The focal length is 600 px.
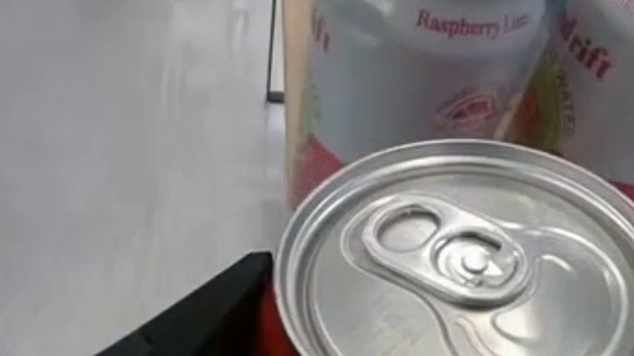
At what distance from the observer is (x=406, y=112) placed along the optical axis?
0.550 feet

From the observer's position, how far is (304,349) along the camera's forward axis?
75 mm

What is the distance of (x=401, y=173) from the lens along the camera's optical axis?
3.85 inches

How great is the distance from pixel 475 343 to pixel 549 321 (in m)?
0.011

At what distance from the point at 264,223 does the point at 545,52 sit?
0.256 meters

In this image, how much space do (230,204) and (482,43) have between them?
0.983ft

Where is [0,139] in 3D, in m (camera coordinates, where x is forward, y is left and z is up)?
(0.449, 0.217, 0.026)

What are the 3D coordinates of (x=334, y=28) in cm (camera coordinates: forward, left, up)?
(16.4, -0.5, 4.0)

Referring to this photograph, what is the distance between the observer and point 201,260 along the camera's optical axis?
400 mm

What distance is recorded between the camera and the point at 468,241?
0.286 ft

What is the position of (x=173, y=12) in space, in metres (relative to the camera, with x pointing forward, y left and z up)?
(0.566, 0.127, 0.150)

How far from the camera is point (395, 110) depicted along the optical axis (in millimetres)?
168

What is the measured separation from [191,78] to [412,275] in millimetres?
453

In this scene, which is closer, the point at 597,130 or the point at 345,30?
the point at 345,30

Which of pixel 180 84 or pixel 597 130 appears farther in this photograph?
pixel 180 84

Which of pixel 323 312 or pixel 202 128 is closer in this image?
pixel 323 312

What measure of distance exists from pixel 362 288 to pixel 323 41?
10.3cm

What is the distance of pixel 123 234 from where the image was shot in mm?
408

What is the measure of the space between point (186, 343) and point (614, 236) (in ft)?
0.207

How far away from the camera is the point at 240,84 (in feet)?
1.680

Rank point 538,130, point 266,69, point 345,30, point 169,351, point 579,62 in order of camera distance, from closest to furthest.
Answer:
point 169,351 → point 345,30 → point 579,62 → point 538,130 → point 266,69

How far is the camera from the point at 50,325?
0.363m

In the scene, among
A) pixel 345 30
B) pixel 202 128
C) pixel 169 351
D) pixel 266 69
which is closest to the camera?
pixel 169 351
